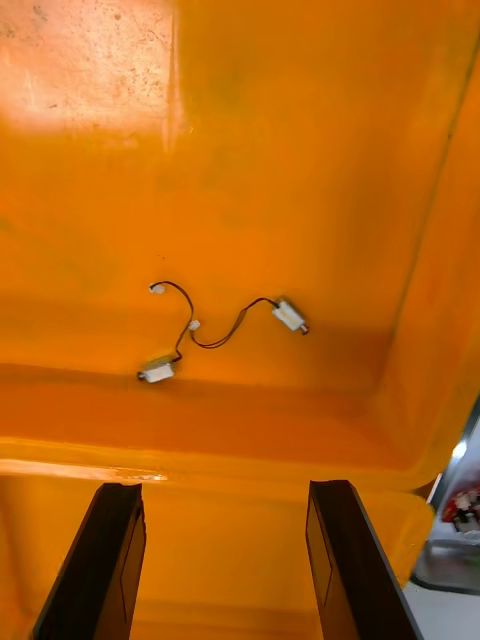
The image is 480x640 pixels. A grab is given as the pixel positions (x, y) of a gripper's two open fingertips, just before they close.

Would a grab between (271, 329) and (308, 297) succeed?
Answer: Yes

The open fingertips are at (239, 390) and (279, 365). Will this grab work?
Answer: No

